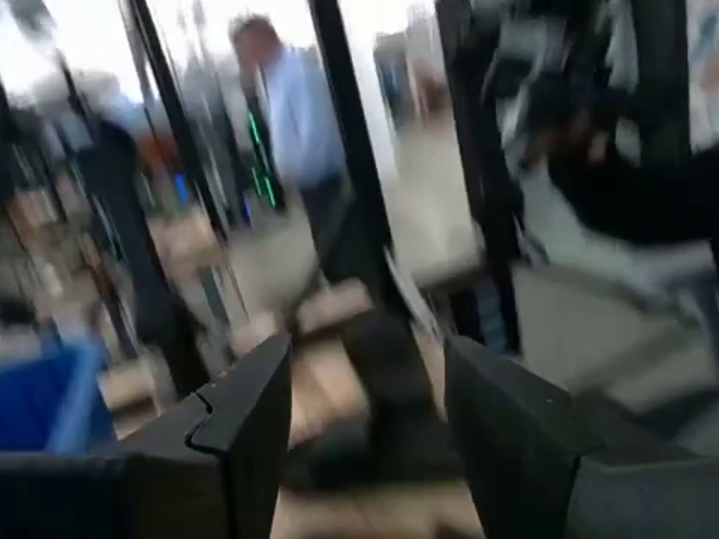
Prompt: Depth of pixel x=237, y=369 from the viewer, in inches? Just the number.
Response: 3.3

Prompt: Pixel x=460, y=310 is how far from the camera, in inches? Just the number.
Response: 35.5

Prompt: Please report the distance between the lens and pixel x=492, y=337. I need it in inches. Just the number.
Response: 36.7

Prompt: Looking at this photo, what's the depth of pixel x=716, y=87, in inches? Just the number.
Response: 71.9

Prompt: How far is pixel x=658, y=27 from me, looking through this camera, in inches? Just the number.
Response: 76.5

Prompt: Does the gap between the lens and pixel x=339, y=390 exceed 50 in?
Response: no

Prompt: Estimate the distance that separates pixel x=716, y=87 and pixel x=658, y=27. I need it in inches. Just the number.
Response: 13.0

